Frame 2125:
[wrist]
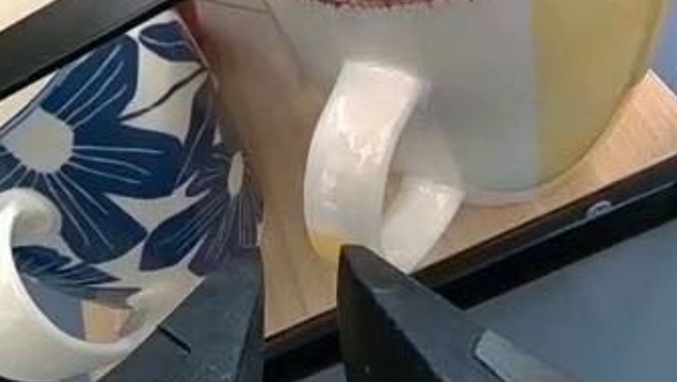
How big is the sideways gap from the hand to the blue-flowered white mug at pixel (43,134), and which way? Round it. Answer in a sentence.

To be in line with the blue-flowered white mug at pixel (43,134), the fingertips should slide 2 inches left.

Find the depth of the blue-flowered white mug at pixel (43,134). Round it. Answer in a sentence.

Looking through the camera, the blue-flowered white mug at pixel (43,134) is about 5 inches away.

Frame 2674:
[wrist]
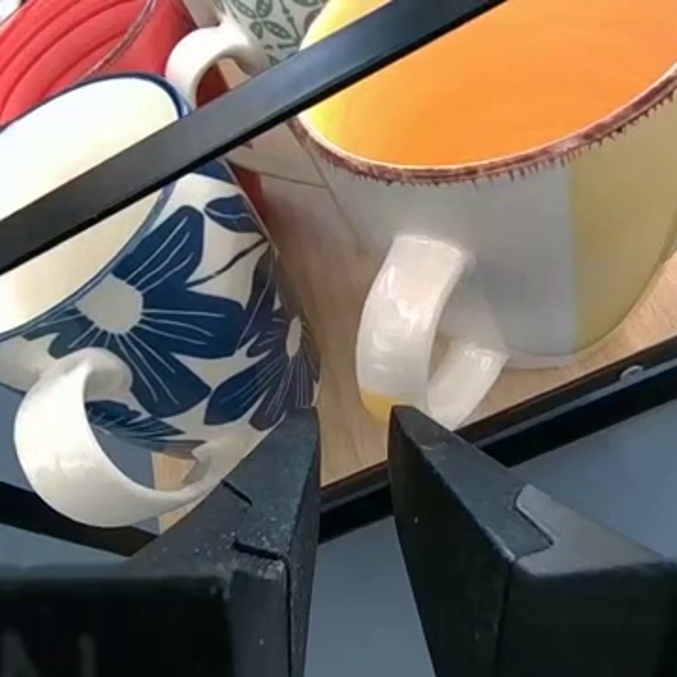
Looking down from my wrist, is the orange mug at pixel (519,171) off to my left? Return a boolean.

False

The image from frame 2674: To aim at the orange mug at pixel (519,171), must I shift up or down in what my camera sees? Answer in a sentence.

For the jaws to point directly at the orange mug at pixel (519,171), the camera frame direction is up.

